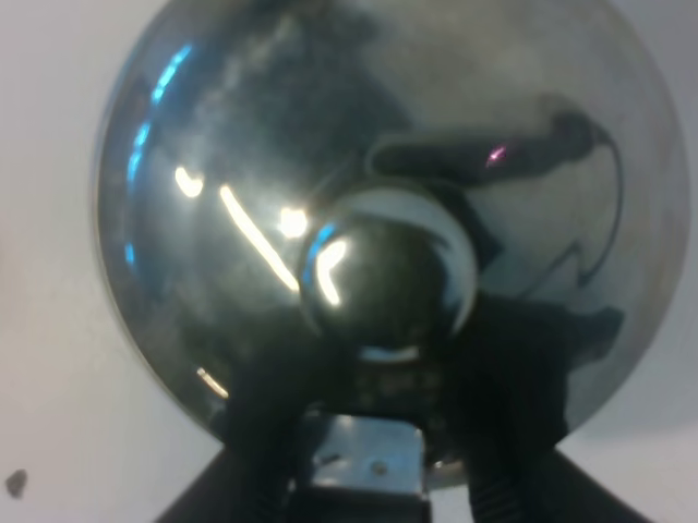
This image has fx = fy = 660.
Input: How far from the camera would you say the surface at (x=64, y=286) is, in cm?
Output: 18.2
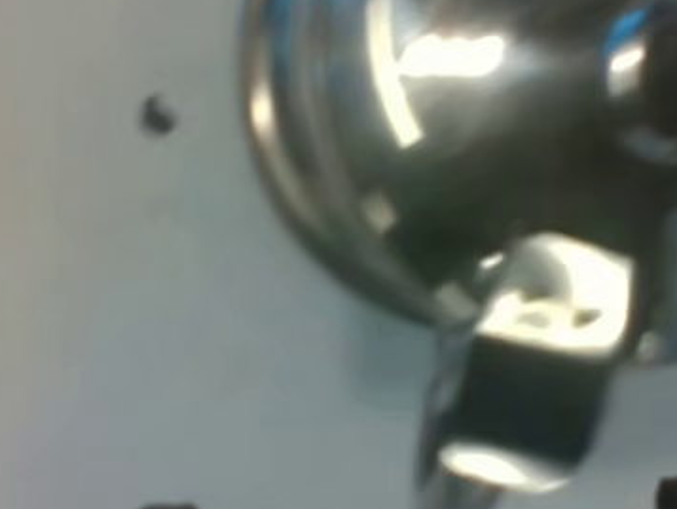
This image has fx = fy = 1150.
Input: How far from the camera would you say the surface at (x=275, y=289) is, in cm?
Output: 22.7
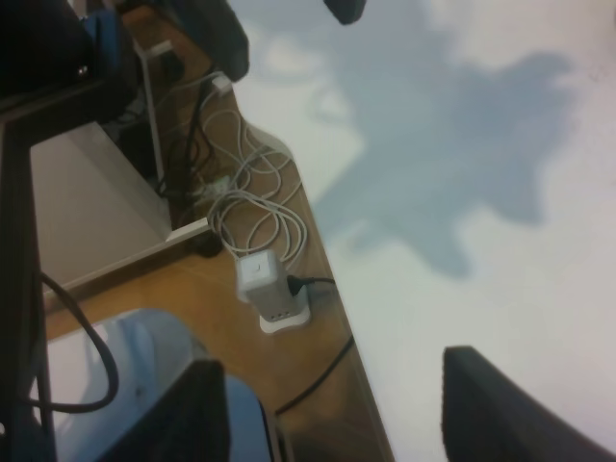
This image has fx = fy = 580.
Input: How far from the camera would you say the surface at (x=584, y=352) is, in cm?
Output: 24.9
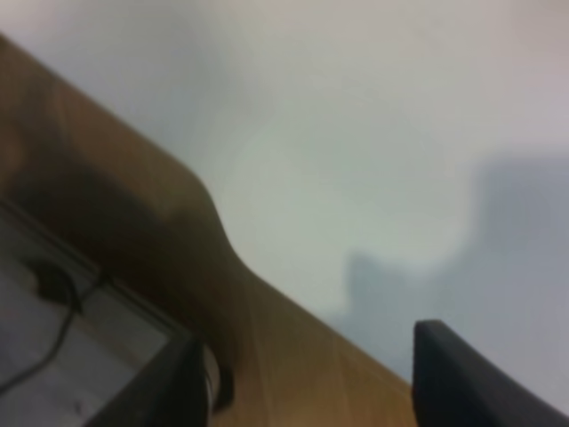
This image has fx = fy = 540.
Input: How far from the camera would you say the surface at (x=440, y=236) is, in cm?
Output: 31.0
